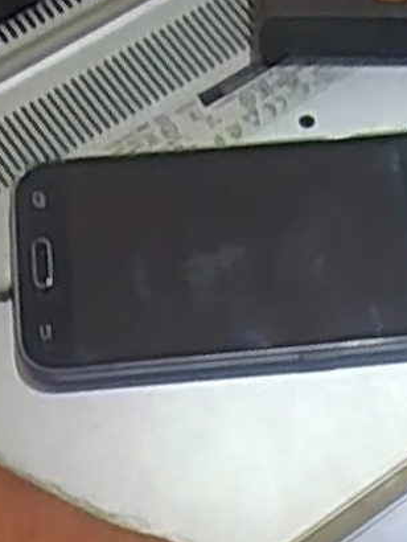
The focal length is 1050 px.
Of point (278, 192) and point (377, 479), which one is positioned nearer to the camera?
point (377, 479)

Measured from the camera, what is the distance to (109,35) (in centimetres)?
33.7

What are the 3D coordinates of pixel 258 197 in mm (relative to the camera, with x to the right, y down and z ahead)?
(16, -21, 308)

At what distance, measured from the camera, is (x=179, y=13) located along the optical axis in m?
0.345

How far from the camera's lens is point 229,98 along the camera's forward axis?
33.2cm

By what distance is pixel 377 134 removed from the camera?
31.8cm

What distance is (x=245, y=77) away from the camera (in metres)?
0.337

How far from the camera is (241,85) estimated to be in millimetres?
334

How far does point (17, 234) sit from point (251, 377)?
7.7cm

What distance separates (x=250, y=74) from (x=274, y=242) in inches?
2.53

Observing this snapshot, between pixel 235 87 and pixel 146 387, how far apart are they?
3.98 inches

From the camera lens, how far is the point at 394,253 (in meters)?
0.296

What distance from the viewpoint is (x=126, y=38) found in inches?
13.37

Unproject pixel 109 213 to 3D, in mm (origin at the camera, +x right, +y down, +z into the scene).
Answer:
(-27, -16, 306)

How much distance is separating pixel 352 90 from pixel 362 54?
1.2 cm

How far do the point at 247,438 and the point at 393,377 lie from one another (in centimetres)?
4.5

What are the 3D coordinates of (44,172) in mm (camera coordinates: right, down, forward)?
(-46, -28, 312)

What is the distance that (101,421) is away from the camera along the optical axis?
295 mm

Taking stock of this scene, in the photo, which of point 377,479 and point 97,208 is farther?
point 97,208
